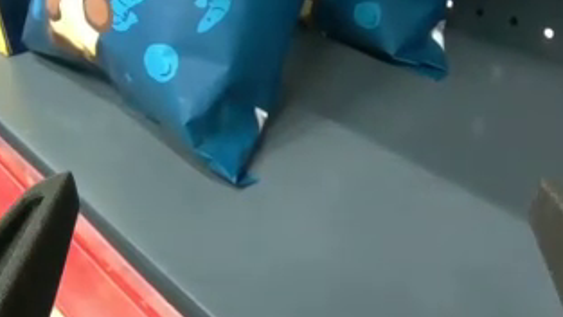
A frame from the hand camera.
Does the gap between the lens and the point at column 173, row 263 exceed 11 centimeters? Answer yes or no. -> yes
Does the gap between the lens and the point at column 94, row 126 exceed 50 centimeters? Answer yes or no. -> no
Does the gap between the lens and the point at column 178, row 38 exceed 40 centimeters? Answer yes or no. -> no
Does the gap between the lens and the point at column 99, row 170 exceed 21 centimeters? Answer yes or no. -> yes
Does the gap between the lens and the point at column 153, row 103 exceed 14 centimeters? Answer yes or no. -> yes
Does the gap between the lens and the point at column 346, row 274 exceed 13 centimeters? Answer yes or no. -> yes
